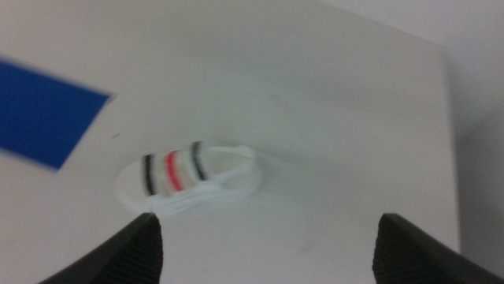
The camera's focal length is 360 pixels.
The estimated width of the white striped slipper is 2.1in.
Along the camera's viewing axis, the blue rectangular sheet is 14.0in out.
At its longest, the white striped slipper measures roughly 5.0in.
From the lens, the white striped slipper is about 11.9in away.
